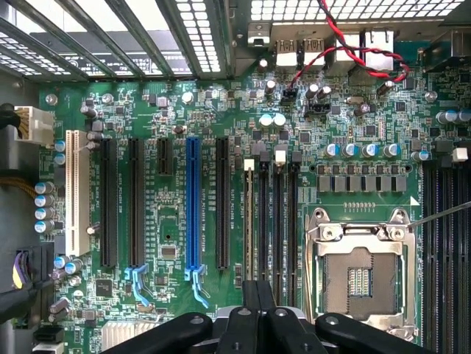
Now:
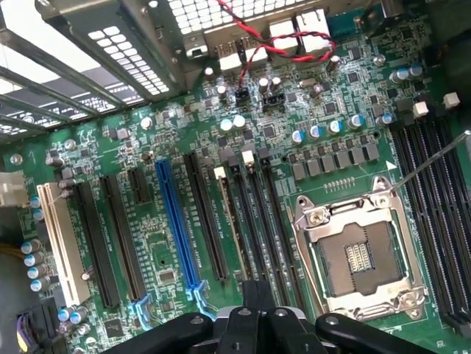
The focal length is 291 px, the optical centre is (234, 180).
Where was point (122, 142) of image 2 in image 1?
[159, 110]
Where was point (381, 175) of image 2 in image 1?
[402, 208]
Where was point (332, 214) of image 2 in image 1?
[345, 234]
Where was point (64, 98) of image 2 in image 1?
[119, 51]
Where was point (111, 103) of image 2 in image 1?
[160, 69]
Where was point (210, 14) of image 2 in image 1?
[285, 7]
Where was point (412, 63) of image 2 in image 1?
[462, 107]
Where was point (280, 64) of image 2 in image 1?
[334, 75]
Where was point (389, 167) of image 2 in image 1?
[412, 203]
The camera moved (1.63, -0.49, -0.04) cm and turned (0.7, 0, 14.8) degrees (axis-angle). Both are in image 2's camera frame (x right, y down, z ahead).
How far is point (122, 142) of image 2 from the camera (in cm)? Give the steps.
Match in image 1: (159, 110)
Lens distortion: small
Without the rotation = (159, 110) rotated by (-0.7, 0, -14.8) degrees = (144, 135)
Parallax in x = 144 - 122 = 22 px
Pixels from centre = 144 - 234 = -90 px
Depth = (focal length · move right - pixels from centre · move ahead) / parallax = (291 · 1.63 - (-90) · (-0.04)) / 22 = (474.33 - 3.6) / 22 = 470.73 / 22 = 21.4 cm
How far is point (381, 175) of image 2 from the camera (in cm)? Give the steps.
Match in image 1: (402, 208)
Lens distortion: small
Without the rotation = (402, 208) rotated by (-0.7, 0, -14.8) degrees = (404, 168)
Parallax in x = 404 - 381 = 23 px
Pixels from centre = 404 - 234 = 170 px
Depth = (focal length · move right - pixels from centre · move ahead) / parallax = (291 · 1.63 - 170 · (-0.04)) / 23 = (474.33 - (-6.8)) / 23 = 481.13 / 23 = 20.9 cm
